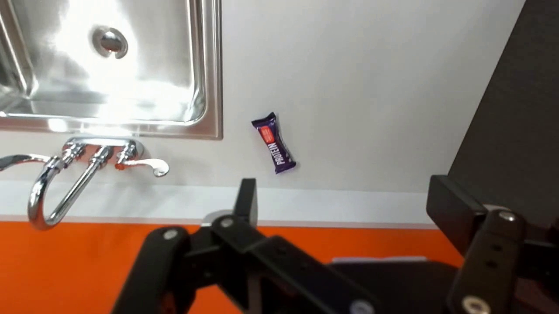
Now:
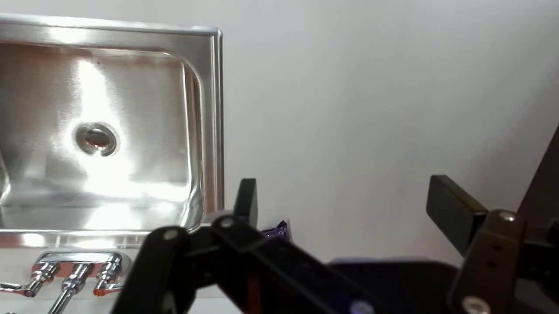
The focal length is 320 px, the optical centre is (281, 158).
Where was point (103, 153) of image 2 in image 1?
[116, 57]
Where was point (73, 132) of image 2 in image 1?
[90, 35]
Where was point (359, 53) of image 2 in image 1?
out of view
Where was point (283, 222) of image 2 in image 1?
[272, 114]
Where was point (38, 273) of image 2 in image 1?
[68, 151]
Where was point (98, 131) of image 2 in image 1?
[112, 37]
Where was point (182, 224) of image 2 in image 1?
[187, 118]
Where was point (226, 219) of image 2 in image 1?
on the gripper
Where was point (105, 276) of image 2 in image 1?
[123, 155]
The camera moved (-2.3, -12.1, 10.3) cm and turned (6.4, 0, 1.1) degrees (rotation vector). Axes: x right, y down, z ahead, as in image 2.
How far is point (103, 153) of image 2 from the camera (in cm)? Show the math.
In image 1: (116, 57)
Lens distortion: small
With the camera's turn undone = (116, 57) rotated by (-6.4, 0, -1.1) degrees = (119, 98)
Parallax in y = 98 - 153 = -55 px
Pixels from centre = 98 - 158 = -60 px
Depth = (focal length * move down - pixels from centre * move ahead) / parallax = (320 * (-12.1) - (-60) * 10.3) / (-55) = (-3872 - (-618)) / (-55) = -3254 / (-55) = 59.2 cm
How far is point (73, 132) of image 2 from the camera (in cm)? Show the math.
In image 1: (90, 35)
Lens distortion: small
With the camera's turn undone = (90, 35) rotated by (-6.4, 0, -1.1) degrees = (95, 78)
Parallax in y = 78 - 132 = -54 px
Pixels from centre = 78 - 158 = -80 px
Depth = (focal length * move down - pixels from centre * move ahead) / parallax = (320 * (-12.1) - (-80) * 10.3) / (-54) = (-3872 - (-824)) / (-54) = -3048 / (-54) = 56.4 cm
